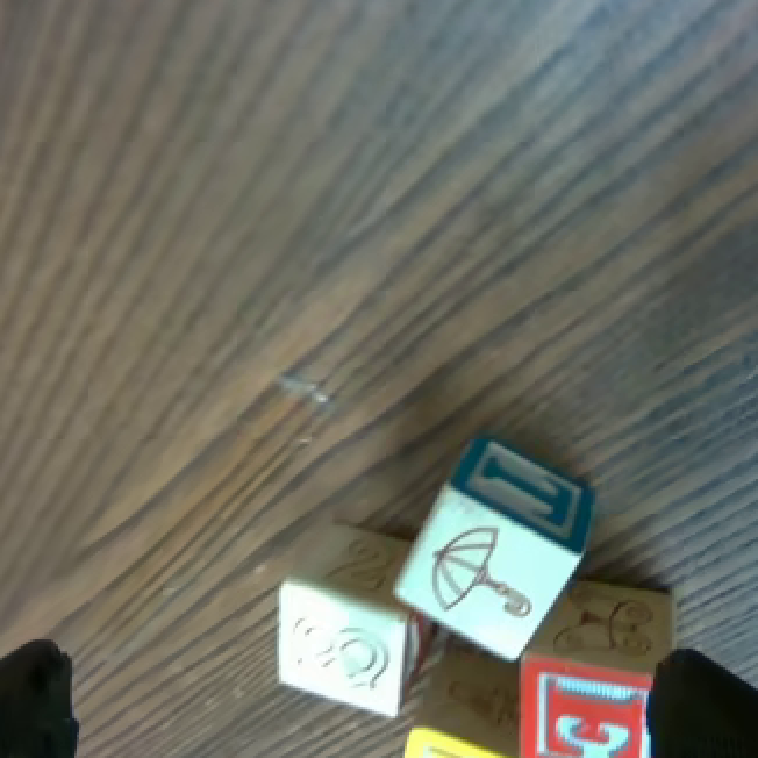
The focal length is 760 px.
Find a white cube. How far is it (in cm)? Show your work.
Position in the image: (503, 540)
Opposite edges: (453, 632), (543, 466)
Size in pixels = sqrt((543 - 453)^2 + (632 - 466)^2) = 189 px
Real size: about 4.0 cm
Distance from the camera = focal length * real size / size in pixels = 760 * 4.0 / 189 = 16.1 cm
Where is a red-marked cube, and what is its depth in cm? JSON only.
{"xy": [605, 635], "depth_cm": 15.8}
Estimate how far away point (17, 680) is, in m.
0.081
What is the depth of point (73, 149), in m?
0.186
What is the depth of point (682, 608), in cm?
17.2
